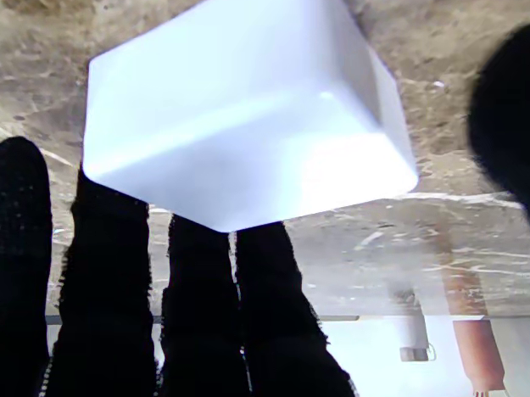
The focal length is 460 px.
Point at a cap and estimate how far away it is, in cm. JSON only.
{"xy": [244, 96], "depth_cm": 7.8}
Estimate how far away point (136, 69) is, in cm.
9.8
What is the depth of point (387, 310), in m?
0.543
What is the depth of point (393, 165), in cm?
9.0
